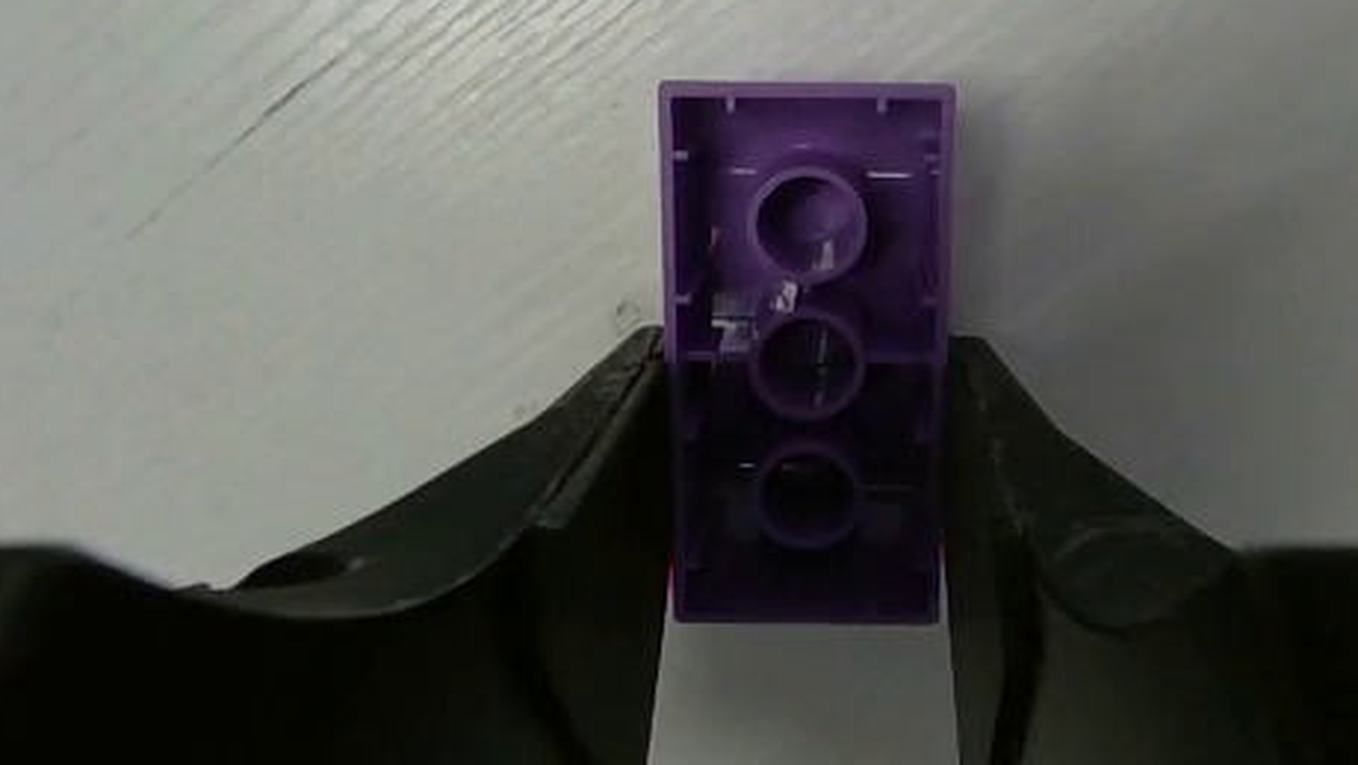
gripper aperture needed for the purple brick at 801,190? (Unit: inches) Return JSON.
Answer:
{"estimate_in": 1.2}
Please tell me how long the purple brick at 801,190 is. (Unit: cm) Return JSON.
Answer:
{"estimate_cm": 6.2}
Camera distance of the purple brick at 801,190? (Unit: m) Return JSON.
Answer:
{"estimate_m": 0.130}
